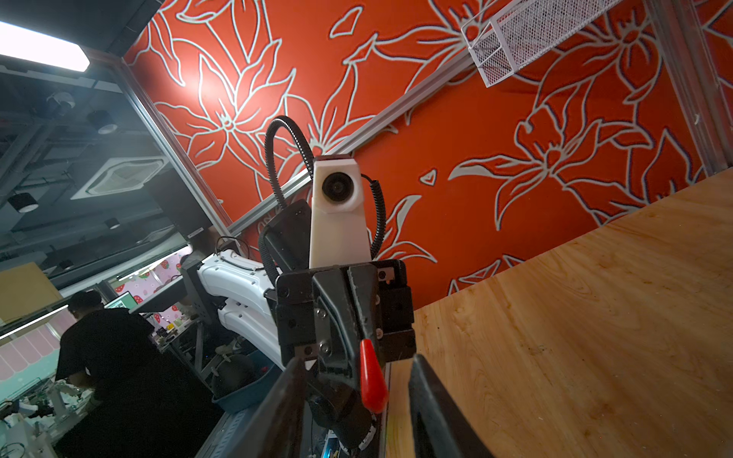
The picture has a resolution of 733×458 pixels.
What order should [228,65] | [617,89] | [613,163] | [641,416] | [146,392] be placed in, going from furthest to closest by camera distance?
1. [146,392]
2. [228,65]
3. [613,163]
4. [617,89]
5. [641,416]

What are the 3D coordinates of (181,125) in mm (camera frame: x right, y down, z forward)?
(-496, -254, 718)

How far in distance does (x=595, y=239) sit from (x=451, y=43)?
478 millimetres

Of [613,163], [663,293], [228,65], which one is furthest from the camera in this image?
[228,65]

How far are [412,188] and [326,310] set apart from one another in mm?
513

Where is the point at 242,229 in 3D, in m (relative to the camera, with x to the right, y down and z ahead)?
(-0.335, 0.017, 0.742)

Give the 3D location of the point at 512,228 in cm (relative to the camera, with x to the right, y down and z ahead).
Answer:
(37.3, 1.1, 62.0)

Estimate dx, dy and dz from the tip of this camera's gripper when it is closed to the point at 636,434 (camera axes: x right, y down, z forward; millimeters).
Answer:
(279, 148, 163)

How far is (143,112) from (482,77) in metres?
0.866

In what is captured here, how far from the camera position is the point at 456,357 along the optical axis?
0.467 m

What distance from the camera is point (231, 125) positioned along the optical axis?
689 millimetres

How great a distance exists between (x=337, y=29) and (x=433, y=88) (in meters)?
0.252

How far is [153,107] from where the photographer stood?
71.8 centimetres

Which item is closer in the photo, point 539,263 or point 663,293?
point 663,293

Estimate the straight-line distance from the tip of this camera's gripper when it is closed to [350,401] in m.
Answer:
0.362

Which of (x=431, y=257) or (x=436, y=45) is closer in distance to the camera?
(x=436, y=45)

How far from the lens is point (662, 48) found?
0.480 metres

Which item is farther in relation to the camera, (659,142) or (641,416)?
(659,142)

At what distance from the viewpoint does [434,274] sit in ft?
2.264

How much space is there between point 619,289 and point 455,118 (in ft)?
1.345

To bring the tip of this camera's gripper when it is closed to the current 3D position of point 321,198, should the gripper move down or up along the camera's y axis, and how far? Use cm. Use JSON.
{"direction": "up", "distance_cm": 6.8}

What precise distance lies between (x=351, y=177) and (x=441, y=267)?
56.3 cm

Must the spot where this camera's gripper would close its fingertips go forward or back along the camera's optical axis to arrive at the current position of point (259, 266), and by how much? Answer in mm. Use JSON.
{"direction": "forward", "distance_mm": 310}

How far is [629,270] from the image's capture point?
0.415 metres

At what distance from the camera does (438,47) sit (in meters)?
0.552

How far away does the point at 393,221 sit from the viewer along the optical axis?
67.4 centimetres

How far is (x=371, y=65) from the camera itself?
1.921ft
